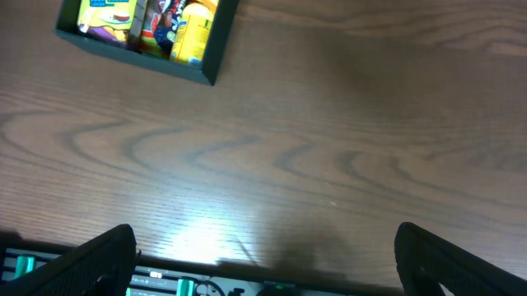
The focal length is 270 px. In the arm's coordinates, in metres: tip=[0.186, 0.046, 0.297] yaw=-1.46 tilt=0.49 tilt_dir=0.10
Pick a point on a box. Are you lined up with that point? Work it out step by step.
Box: pixel (203, 75)
Where the gripper would land: (261, 182)
Offset right in the image ≈ -0.077 m
Offset up in the image ≈ 0.144 m
Image right, in the arm's axes = (cos(yaw), sin(yaw)) = (cos(-1.46), sin(-1.46)) = (0.111, -0.994)
Image up, in the arm's axes = (-sin(yaw), cos(yaw)) = (0.994, 0.111)
Move = offset right × image right + offset up × image up = -0.077 × (0.111, -0.994) + 0.144 × (0.994, 0.111) = (0.135, 0.093) m
Target = tip + move = (0.186, 0.046) + (0.135, 0.093) = (0.321, 0.139) m
Length of the move = √(0.135² + 0.093²) = 0.164 m
Lined up (within 0.02 m)? 0.164 ≥ 0.02, so no
